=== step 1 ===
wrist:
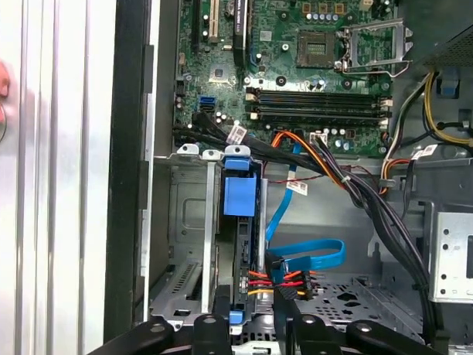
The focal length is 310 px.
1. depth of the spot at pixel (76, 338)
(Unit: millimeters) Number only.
372
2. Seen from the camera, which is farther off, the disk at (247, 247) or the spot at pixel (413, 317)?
spot at pixel (413, 317)
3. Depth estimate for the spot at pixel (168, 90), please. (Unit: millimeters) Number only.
319
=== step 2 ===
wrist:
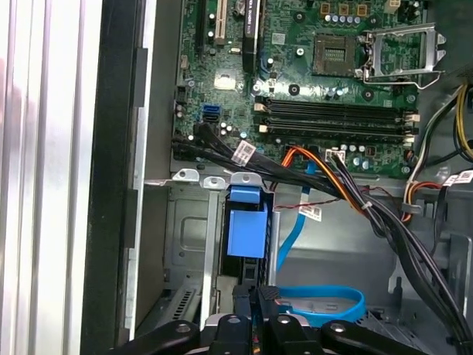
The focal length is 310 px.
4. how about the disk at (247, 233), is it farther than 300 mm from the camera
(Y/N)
N
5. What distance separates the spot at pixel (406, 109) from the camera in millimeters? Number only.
300
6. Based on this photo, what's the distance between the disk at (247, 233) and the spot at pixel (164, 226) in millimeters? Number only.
173
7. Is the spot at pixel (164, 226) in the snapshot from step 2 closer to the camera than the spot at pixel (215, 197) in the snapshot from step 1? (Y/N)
N
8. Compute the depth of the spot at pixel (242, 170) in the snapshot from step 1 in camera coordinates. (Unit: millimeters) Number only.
211
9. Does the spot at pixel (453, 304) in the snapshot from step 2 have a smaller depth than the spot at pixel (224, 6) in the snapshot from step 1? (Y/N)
Y
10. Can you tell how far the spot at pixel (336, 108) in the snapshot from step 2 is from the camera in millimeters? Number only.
305
